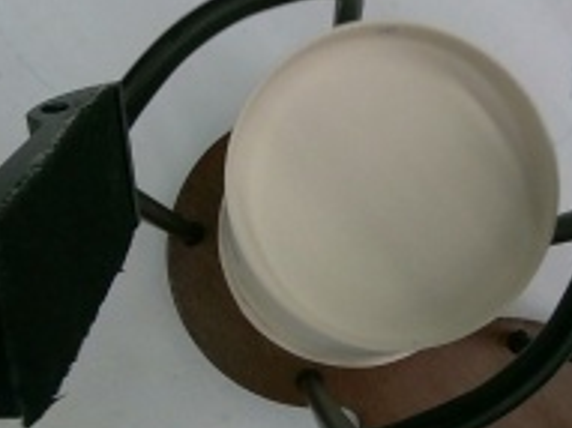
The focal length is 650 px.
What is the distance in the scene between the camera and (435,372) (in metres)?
0.22

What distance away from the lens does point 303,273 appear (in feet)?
0.33

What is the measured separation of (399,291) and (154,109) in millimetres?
168

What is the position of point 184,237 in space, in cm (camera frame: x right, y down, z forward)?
(-3.4, 0.8, 22.3)

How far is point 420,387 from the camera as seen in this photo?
224 mm

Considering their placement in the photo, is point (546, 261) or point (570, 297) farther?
point (546, 261)

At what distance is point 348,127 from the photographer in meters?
0.10

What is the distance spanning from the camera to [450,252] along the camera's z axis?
10.3cm

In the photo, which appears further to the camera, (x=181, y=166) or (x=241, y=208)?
(x=181, y=166)

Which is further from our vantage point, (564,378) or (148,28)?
(148,28)

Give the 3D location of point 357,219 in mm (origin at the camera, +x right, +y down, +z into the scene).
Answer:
(12, 1, 103)

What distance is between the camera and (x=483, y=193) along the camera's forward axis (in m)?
0.10

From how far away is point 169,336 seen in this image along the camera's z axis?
23.6 cm

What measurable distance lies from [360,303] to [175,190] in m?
0.15

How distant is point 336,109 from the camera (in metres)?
0.11

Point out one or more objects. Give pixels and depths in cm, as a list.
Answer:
- cream-white cup (390, 202): 10.4 cm

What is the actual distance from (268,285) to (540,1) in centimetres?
21.0

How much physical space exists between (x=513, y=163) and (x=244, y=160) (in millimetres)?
44
